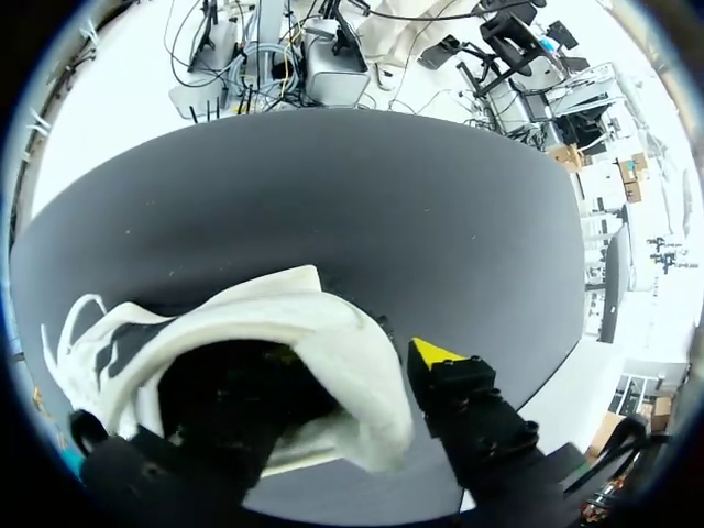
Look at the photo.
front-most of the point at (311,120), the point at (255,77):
The point at (311,120)
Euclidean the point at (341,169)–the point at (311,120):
5.1 centimeters
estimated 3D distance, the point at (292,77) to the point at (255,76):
16.1 centimeters
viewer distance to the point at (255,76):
66.2 centimeters
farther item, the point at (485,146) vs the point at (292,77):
The point at (292,77)
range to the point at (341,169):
16.8 centimeters
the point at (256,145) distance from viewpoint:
14.8 centimeters
